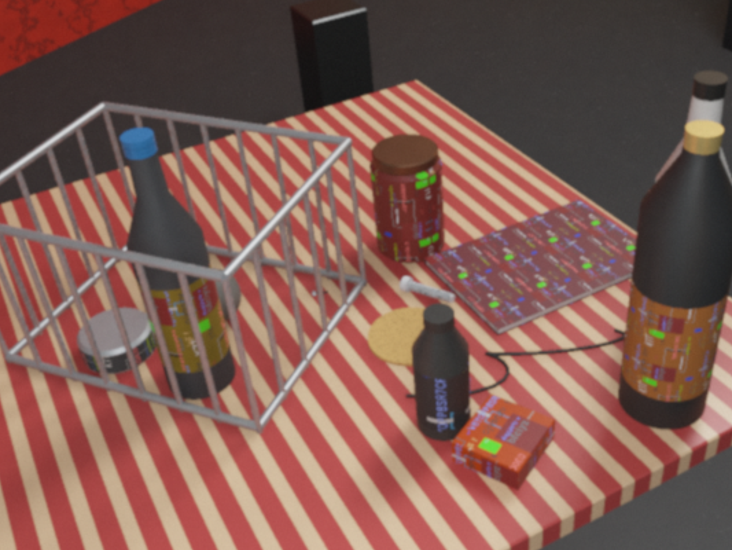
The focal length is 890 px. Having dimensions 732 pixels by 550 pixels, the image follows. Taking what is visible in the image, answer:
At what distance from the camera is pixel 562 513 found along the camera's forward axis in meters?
0.812

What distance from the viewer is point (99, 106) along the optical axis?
3.657ft

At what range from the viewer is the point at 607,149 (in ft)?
8.381

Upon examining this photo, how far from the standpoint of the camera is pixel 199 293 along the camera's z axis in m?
0.906

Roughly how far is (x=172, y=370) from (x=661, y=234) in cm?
50.2

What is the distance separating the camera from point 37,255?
1.235 metres

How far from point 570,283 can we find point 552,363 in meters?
0.134

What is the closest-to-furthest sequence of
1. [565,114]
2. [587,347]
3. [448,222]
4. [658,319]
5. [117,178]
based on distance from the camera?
[658,319] → [587,347] → [448,222] → [117,178] → [565,114]

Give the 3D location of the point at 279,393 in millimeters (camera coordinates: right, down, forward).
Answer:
(-92, 127, 956)

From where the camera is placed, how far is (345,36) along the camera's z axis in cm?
241.8

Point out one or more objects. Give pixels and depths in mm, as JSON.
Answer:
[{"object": "can", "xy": [113, 340], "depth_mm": 1017}, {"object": "box", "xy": [503, 442], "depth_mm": 851}, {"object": "bolt", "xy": [426, 290], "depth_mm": 1076}]

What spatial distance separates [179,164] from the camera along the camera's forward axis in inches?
44.27

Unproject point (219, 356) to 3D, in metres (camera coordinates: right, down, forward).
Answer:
(-0.157, 0.088, 0.961)

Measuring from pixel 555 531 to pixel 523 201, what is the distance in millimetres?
546

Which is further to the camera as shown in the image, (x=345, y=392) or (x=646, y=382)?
(x=345, y=392)

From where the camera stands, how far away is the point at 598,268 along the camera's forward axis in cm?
108.5

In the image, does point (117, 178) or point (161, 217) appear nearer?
point (161, 217)

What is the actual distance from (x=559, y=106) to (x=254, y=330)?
6.463ft
